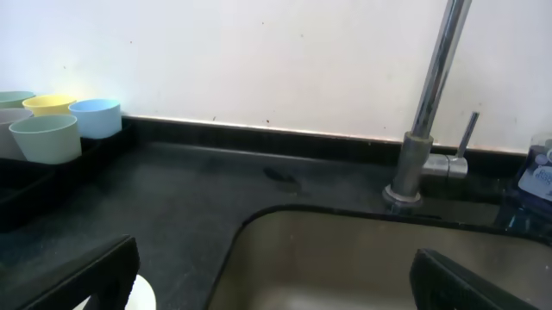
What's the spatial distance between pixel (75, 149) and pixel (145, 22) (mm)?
About 233mm.
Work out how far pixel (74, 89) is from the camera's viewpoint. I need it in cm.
About 54.0cm from the camera.
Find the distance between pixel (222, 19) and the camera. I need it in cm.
Approximately 44.8cm.
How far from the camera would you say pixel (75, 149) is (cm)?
Looks like 41.5cm.
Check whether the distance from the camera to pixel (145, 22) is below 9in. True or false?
false
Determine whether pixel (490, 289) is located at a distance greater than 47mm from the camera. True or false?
true
